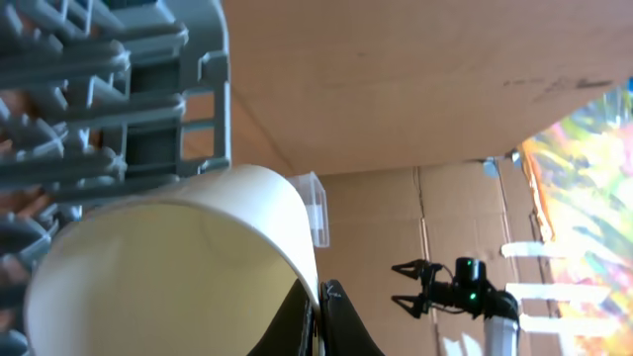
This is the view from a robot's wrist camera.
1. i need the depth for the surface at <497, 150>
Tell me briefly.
The depth is 1.09 meters.
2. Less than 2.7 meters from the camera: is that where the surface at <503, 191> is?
Yes.
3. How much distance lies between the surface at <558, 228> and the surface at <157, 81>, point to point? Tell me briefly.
Looks like 1.38 meters.
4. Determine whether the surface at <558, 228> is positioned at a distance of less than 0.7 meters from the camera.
No.
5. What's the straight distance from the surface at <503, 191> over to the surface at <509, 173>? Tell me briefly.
Somewhere around 0.08 meters.
